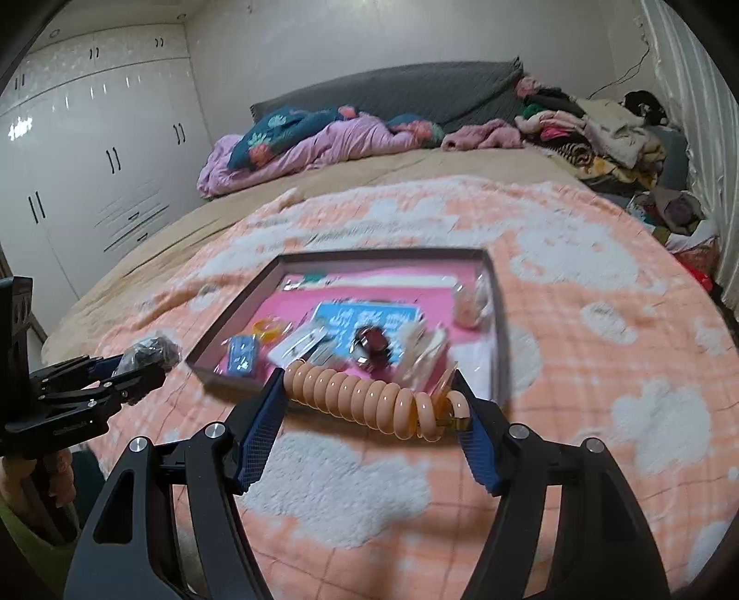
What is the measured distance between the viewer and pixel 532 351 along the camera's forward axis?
0.229m

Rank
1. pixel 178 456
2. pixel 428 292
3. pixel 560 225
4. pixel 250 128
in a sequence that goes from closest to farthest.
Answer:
1. pixel 178 456
2. pixel 428 292
3. pixel 560 225
4. pixel 250 128

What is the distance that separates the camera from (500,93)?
1362 millimetres

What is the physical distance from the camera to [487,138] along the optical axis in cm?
118.4

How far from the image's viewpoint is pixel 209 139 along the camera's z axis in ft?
7.499

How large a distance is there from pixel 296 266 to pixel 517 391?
344mm

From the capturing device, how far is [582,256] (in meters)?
0.335

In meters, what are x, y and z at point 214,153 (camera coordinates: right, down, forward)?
(-1.012, -0.996, 1.490)

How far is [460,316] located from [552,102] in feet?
5.770

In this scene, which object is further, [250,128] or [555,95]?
[250,128]

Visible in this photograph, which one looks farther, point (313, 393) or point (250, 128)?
point (250, 128)

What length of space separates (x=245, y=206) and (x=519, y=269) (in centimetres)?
103.9

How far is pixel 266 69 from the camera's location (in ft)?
5.726

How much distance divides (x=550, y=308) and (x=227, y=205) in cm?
135.8

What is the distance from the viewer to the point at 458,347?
24.3 cm

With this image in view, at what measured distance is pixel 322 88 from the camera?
1.712 metres

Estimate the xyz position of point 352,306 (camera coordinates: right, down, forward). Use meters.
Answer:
(-0.017, 0.004, 0.334)

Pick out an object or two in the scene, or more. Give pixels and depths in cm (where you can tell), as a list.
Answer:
- peach spiral hair tie [365, 397]
- dark red watch [372, 344]: 19.4 cm
- purple quilt [295, 152]: 137.3 cm
- shallow tray [496, 323]: 24.2 cm
